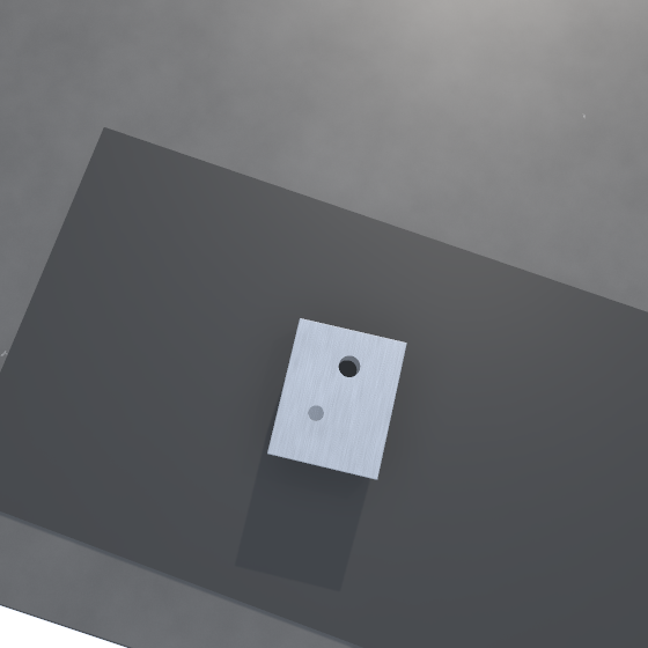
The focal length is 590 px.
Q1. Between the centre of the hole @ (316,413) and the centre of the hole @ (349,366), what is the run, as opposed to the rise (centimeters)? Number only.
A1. 3.5

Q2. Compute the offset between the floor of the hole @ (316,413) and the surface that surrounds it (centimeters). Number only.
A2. 0.5

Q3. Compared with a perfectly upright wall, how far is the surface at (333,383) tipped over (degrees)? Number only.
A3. 90

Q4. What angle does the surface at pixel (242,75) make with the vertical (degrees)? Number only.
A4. 90

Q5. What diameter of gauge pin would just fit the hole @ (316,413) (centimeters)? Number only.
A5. 1.0

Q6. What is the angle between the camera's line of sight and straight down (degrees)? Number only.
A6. 7

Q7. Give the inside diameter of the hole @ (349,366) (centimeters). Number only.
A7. 1.3

